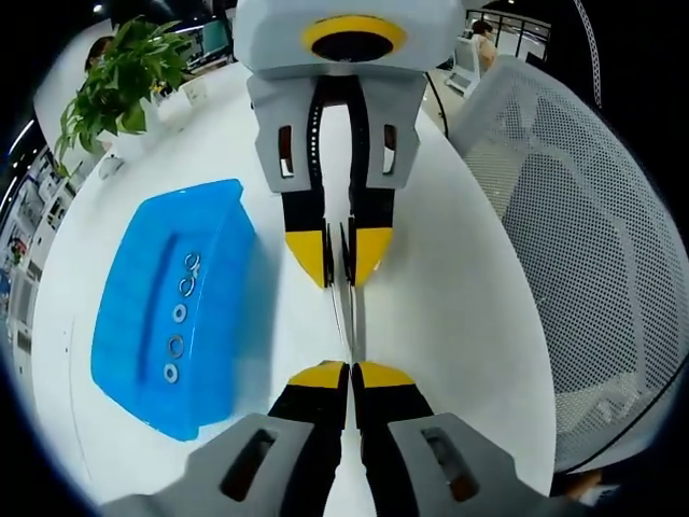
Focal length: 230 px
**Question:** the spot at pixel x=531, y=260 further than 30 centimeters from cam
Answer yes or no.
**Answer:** No

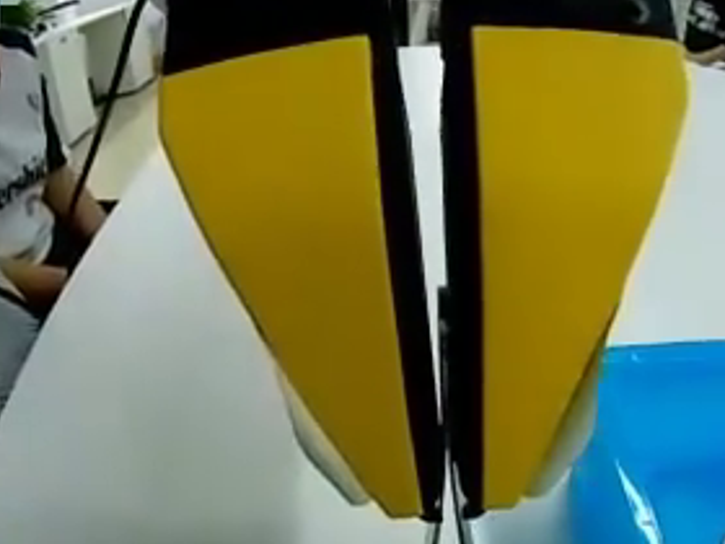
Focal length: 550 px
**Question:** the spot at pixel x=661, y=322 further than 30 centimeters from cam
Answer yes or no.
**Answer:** No

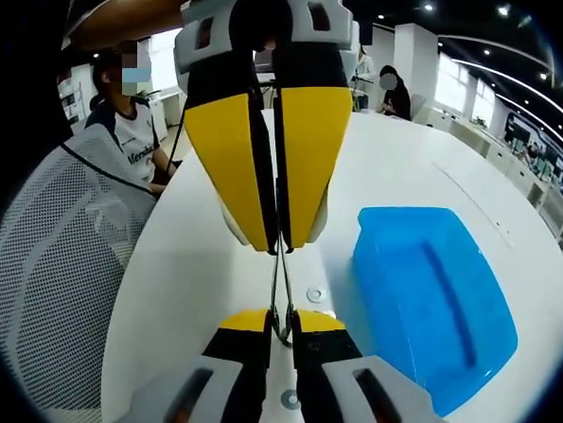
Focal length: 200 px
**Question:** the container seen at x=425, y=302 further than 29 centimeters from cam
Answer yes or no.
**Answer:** No

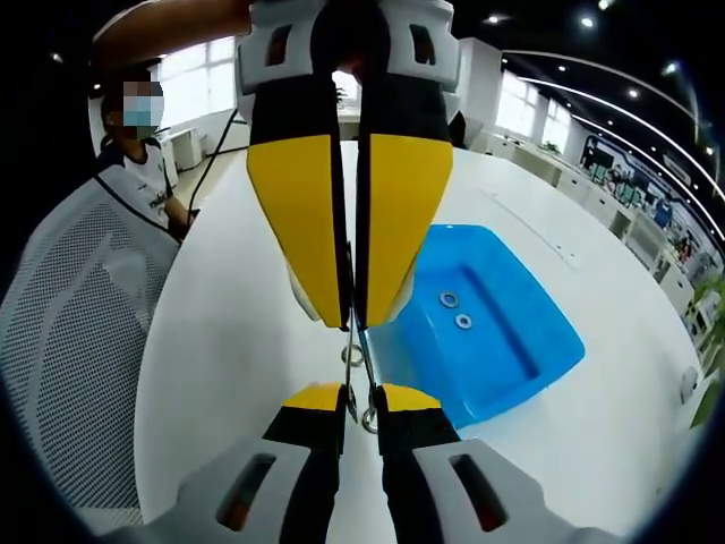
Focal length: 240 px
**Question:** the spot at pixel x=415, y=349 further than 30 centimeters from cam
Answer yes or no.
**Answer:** No

